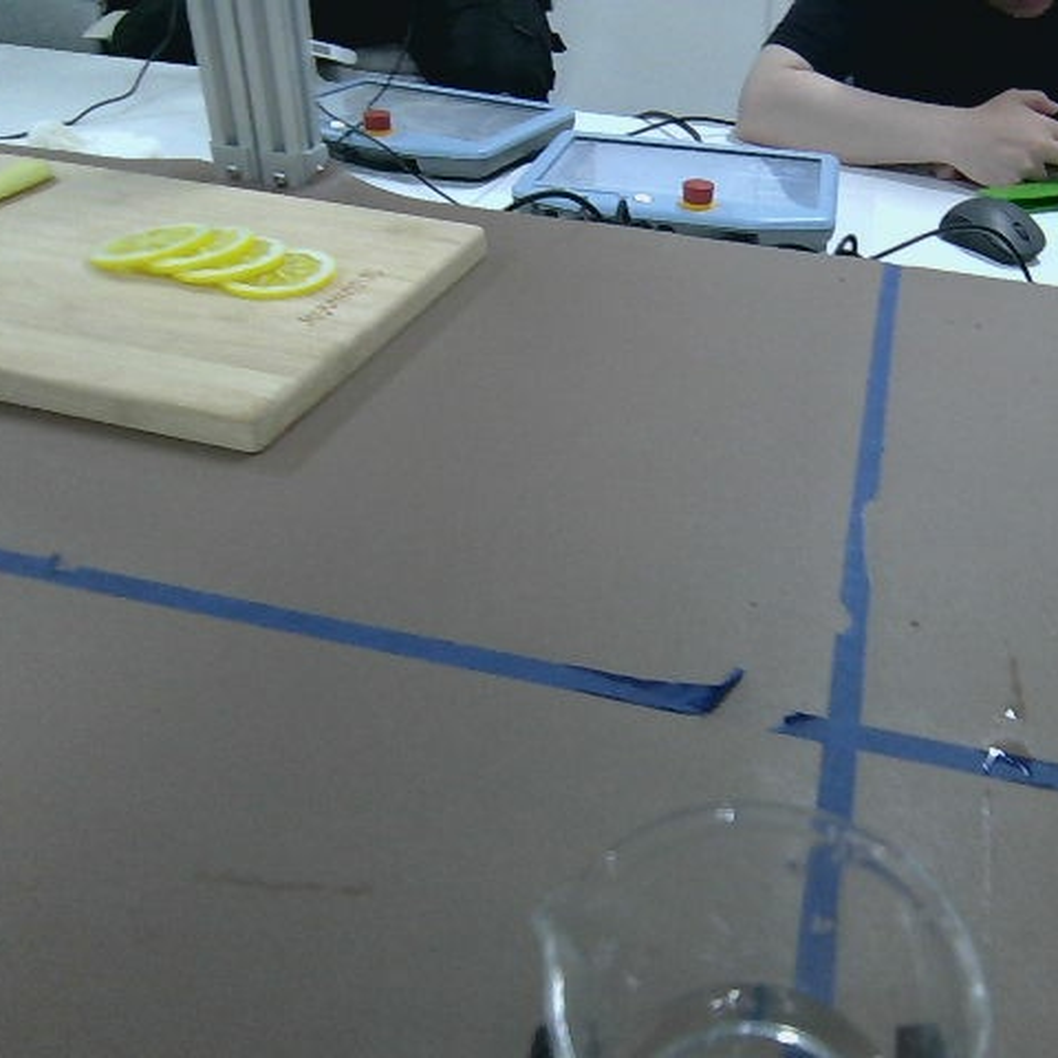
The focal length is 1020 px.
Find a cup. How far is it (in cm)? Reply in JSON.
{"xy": [739, 931], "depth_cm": 22.7}
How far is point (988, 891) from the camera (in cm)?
26.1
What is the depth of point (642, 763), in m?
0.29
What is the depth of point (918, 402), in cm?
47.8
